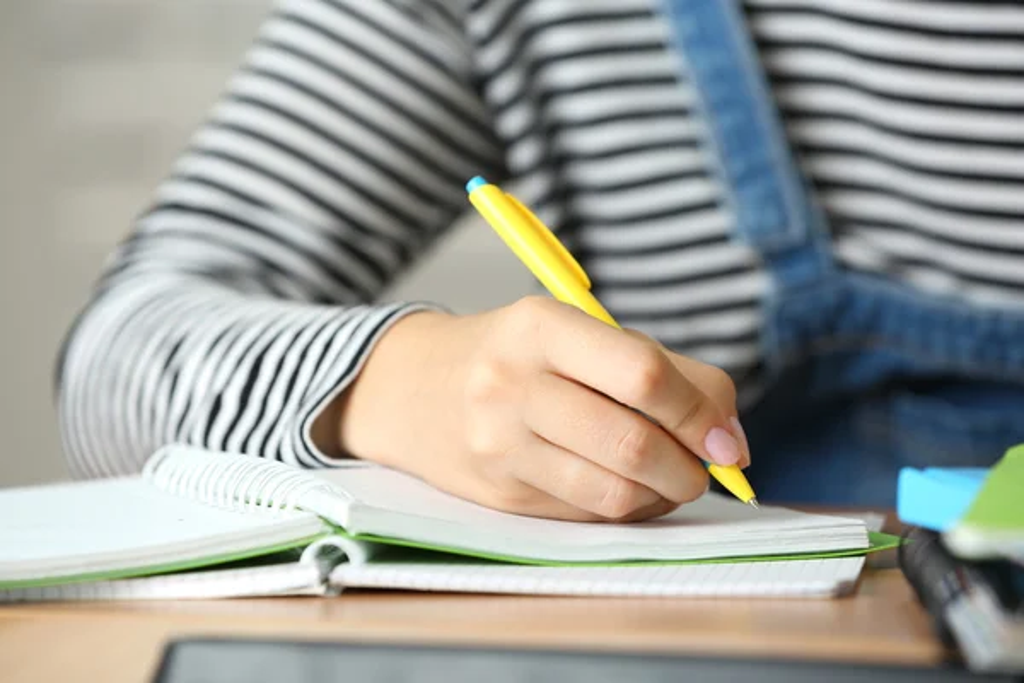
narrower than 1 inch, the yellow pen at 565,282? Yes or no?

yes

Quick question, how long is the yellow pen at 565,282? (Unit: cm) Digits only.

13.8

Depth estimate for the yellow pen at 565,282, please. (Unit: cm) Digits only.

60.1

